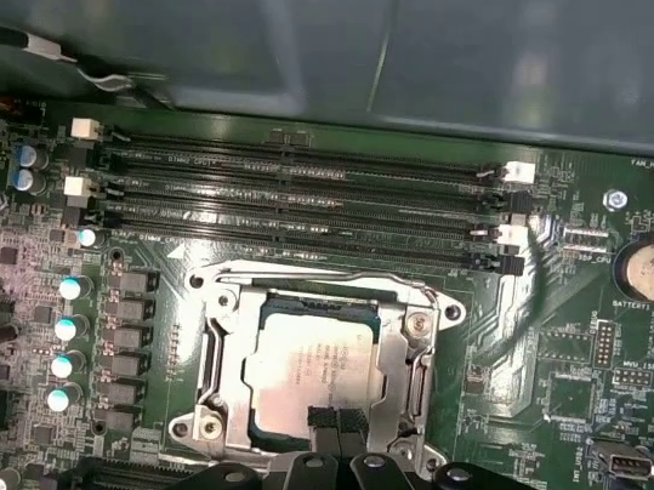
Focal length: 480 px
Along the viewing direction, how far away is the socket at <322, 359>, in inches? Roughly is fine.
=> Approximately 7in.
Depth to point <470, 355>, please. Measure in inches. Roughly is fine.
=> 7in, roughly.
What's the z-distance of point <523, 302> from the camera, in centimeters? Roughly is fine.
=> That's 18cm.
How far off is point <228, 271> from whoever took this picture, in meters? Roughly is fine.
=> Approximately 0.18m.
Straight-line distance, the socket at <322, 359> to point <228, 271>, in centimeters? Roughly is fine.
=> About 5cm, straight-line.
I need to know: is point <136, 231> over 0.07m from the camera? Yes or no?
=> Yes.
